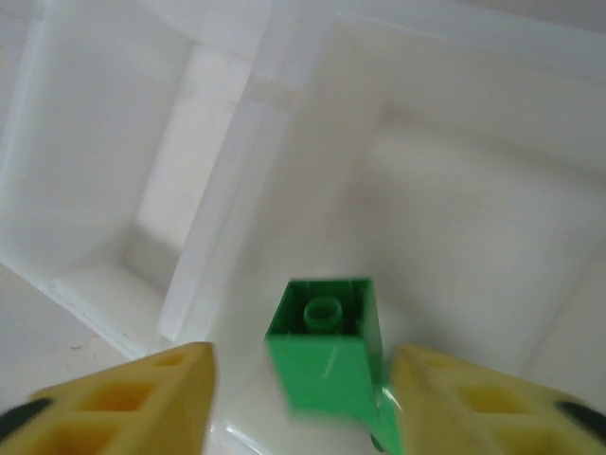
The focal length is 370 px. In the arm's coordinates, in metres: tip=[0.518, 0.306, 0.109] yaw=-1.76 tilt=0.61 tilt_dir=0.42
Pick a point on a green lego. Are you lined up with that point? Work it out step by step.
Green lego: at (323, 338)
Going straight down, the gripper lands at: (323, 346)
Offset right in the picture ≈ 0.000 m
Offset up in the picture ≈ 0.002 m
Picture right, in the arm's axes = (cos(yaw), sin(yaw)) = (cos(-1.76), sin(-1.76)) = (-0.188, -0.982)
Picture up, in the arm's axes = (-sin(yaw), cos(yaw)) = (0.982, -0.188)
Move = offset right × picture right + offset up × picture up = 0.000 × (-0.188, -0.982) + 0.002 × (0.982, -0.188) = (0.002, 0.000) m
New position = tip + move = (0.518, 0.306) + (0.002, 0.000) = (0.520, 0.306) m
Distance to move = √(0.002² + 0.000²) = 0.002 m
Lined up (within 0.02 m)? 0.002 < 0.02, so yes
